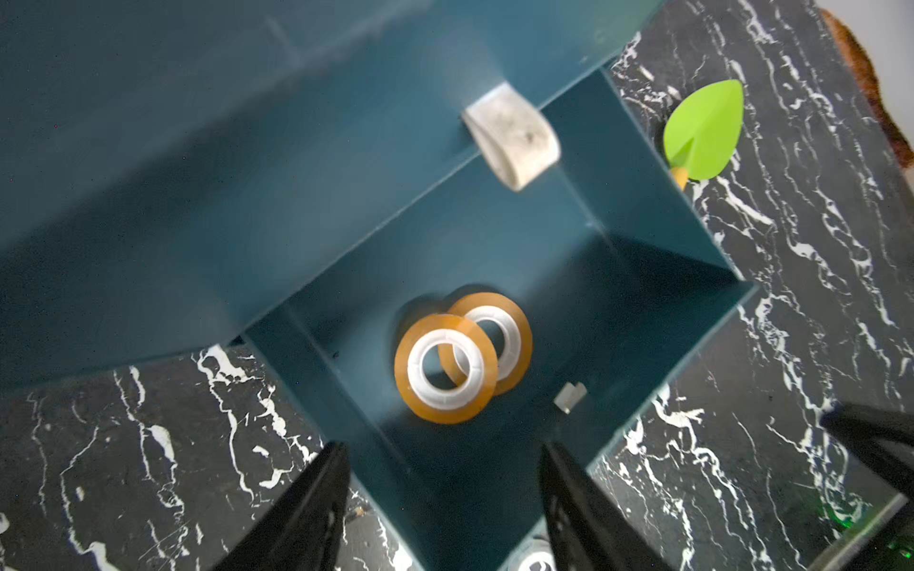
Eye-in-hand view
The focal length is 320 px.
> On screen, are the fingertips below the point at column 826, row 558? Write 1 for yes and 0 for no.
0.
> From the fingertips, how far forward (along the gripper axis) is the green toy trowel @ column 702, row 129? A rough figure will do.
Estimated 28 cm.
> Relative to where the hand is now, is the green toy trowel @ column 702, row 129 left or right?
Right.
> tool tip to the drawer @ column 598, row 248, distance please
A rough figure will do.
About 18 cm straight-line.
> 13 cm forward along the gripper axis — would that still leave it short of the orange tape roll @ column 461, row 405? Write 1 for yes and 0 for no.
0
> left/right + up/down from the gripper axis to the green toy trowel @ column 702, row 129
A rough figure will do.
It's 25 cm to the right and 7 cm up.
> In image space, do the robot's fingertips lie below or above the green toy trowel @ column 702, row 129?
In the frame, the robot's fingertips are below the green toy trowel @ column 702, row 129.
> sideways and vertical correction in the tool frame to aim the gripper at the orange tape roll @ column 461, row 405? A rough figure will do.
The in-plane displacement from the gripper axis to the orange tape roll @ column 461, row 405 amounts to 1 cm to the right and 7 cm down.
